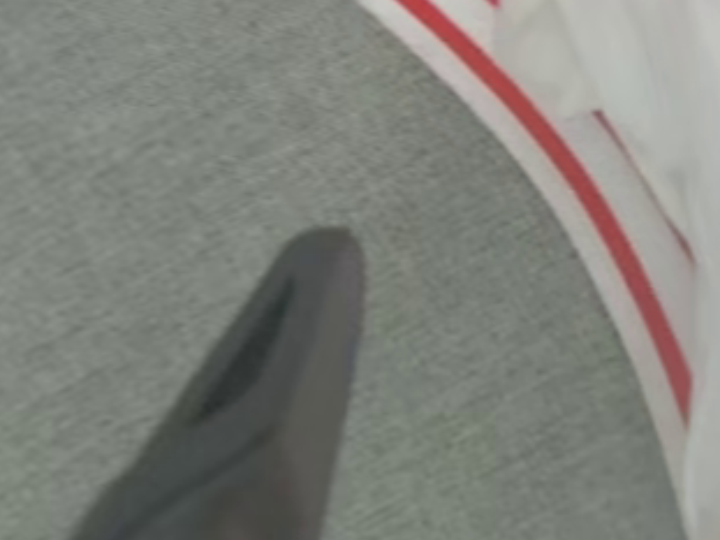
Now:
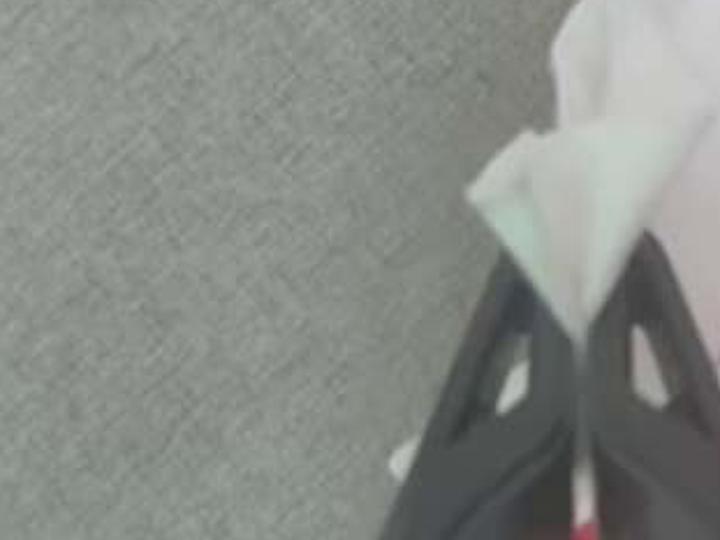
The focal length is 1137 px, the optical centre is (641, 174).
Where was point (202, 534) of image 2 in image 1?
out of view
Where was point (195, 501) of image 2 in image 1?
out of view
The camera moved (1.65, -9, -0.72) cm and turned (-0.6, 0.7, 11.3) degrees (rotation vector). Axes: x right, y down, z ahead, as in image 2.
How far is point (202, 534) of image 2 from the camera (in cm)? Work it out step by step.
Same point in image 1: out of view, so can't triangulate
Estimated depth: about 20.1 cm
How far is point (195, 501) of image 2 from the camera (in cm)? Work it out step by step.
Same point in image 1: out of view, so can't triangulate
Estimated depth: about 20.2 cm
